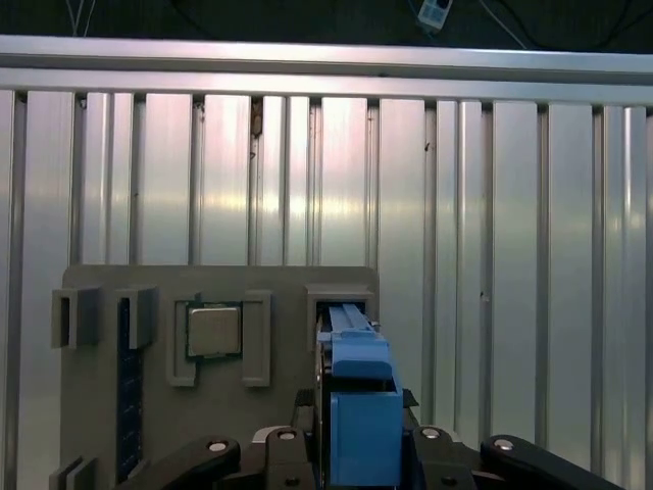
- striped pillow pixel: not found
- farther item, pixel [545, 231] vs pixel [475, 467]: pixel [545, 231]
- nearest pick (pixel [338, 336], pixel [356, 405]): pixel [356, 405]
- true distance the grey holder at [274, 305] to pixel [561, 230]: 205 millimeters
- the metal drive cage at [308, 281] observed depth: not in this picture
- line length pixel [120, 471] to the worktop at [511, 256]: 284 millimeters
